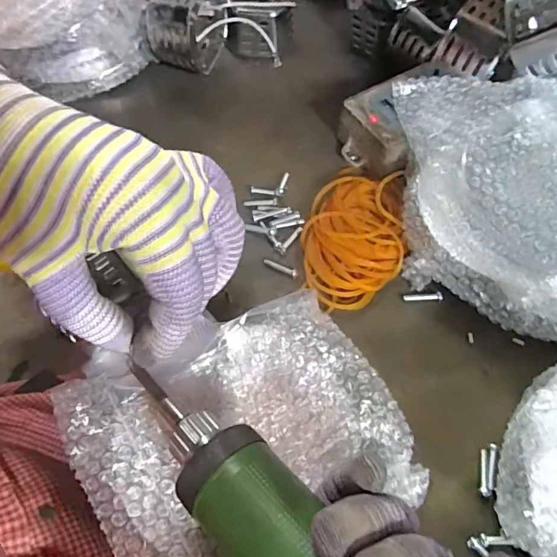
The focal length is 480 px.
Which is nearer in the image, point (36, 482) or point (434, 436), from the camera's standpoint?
point (434, 436)

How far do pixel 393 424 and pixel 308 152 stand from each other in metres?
0.207

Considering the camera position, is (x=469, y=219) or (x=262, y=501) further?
(x=469, y=219)

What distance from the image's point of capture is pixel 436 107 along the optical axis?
287mm

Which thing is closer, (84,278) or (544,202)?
(84,278)

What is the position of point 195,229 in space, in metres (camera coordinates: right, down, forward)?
(-0.036, -0.021, 0.206)

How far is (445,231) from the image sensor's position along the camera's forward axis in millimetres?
273

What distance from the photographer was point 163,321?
0.653ft

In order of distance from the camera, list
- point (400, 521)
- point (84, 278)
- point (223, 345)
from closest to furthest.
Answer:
1. point (400, 521)
2. point (84, 278)
3. point (223, 345)

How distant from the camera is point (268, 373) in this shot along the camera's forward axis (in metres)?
0.242

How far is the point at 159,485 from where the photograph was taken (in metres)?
0.210

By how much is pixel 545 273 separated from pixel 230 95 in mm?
270

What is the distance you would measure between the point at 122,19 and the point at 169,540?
333mm

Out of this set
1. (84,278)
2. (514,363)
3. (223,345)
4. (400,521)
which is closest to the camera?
(400,521)

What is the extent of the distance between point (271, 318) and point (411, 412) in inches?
3.65

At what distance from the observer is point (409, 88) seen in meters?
0.296

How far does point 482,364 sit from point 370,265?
0.282 feet

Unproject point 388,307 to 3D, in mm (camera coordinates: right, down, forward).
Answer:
(67, 18, 291)

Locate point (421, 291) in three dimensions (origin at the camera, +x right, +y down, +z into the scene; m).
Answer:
(0.088, 0.008, 0.296)

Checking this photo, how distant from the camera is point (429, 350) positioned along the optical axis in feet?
0.911

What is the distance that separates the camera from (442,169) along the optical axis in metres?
0.273

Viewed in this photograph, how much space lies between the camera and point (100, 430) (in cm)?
22.2
